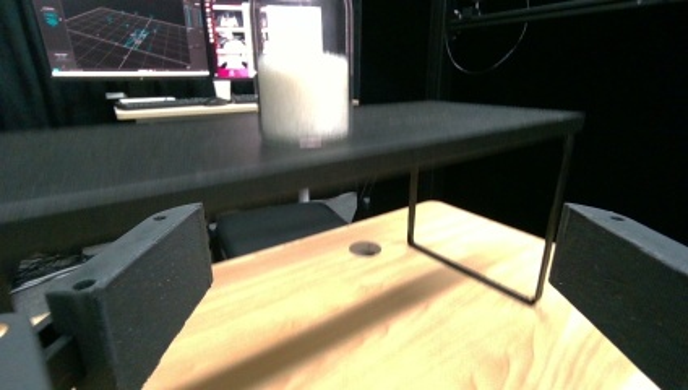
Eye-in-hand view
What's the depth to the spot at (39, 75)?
Around 5 feet
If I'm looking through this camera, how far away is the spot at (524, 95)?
Around 4 feet
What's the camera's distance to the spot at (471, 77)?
Around 5 feet
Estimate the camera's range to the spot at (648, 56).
Around 3 feet
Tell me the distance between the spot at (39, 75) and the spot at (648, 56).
Around 7 feet
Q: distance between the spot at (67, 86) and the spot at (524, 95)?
Around 6 feet
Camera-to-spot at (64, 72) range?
Around 5 feet
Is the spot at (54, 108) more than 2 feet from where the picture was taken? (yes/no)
Yes
